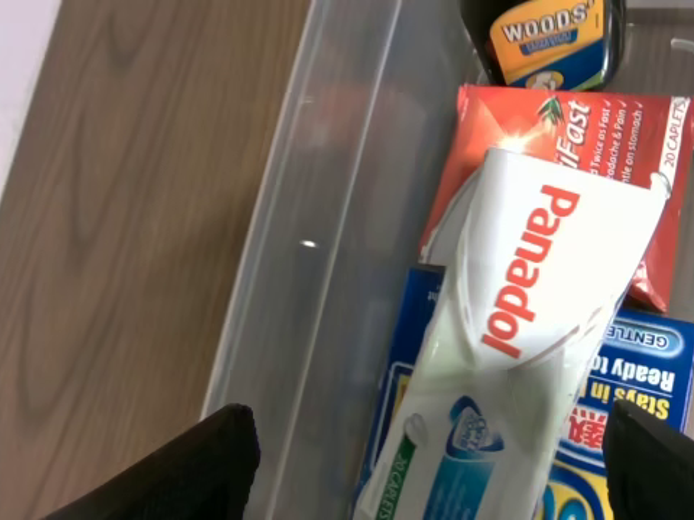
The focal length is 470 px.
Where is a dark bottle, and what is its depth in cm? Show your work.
Position in the image: (548, 42)
Opposite edges: (474, 44), (622, 44)
Apparent span = 622 − 474 = 148 px
Physical span ≈ 5.3 cm
Depth = focal length × physical span ÷ apparent span = 470 × 5.3 ÷ 148 = 16.8 cm
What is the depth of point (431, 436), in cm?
13.2
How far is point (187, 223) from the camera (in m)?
0.271
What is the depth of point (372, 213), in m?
0.177
